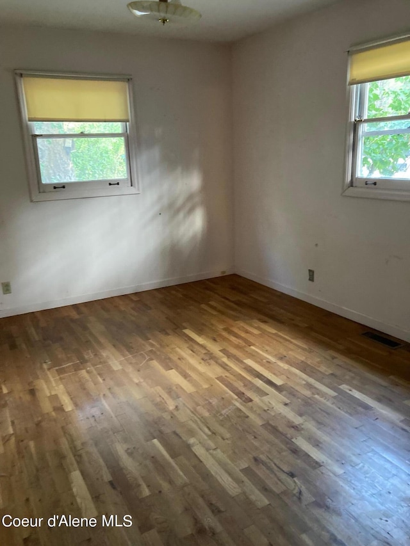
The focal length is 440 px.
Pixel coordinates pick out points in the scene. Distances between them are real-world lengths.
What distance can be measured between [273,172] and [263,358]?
210cm

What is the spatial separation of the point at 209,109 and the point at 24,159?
80.0 inches

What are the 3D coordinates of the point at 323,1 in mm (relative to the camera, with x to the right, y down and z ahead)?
(931, -2128, 3461)

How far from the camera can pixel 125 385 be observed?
9.62 ft

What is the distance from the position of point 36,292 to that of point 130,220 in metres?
1.19

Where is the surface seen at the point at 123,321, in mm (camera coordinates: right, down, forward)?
(-747, 439, 4039)

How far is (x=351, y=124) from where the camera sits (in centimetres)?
356

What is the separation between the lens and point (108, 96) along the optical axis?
427 cm

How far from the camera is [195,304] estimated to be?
441 cm

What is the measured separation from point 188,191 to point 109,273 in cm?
125

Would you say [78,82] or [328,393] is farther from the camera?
[78,82]

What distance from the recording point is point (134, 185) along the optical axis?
15.0 ft

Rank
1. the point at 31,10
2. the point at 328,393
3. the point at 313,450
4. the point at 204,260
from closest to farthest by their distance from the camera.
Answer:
the point at 313,450
the point at 328,393
the point at 31,10
the point at 204,260

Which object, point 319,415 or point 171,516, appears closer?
point 171,516

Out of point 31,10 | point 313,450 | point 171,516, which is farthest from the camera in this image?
point 31,10

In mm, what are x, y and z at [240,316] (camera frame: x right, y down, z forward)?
(328, 401, 4070)

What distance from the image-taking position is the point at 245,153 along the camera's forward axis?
16.0 ft

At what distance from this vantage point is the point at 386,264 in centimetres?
345

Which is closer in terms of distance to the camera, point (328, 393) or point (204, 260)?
point (328, 393)

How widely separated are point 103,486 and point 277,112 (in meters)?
3.63

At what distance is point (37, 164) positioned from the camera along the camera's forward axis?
410cm

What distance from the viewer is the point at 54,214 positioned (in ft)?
14.0

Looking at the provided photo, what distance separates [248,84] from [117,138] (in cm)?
150
